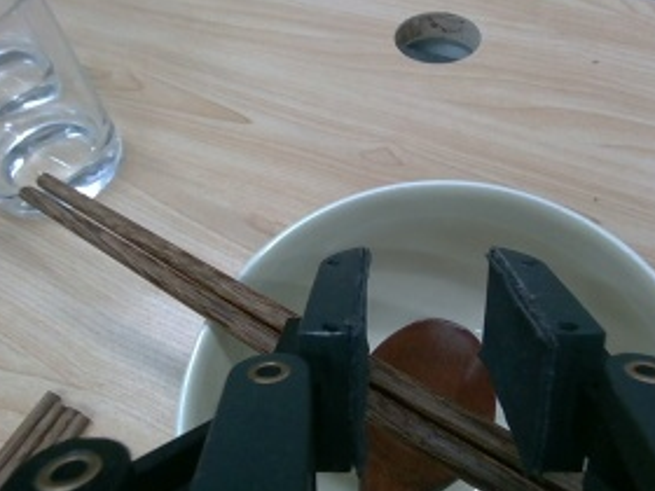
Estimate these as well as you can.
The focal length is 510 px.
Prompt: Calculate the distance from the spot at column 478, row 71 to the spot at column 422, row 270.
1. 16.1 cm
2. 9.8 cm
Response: 1

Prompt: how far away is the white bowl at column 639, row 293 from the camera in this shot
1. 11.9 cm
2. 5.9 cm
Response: 1

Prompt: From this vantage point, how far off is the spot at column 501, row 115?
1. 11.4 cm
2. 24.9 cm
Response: 2

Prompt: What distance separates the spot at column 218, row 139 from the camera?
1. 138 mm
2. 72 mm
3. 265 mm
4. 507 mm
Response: 3

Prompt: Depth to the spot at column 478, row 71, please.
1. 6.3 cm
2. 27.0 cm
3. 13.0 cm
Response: 2

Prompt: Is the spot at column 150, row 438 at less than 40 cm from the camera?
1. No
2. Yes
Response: 2

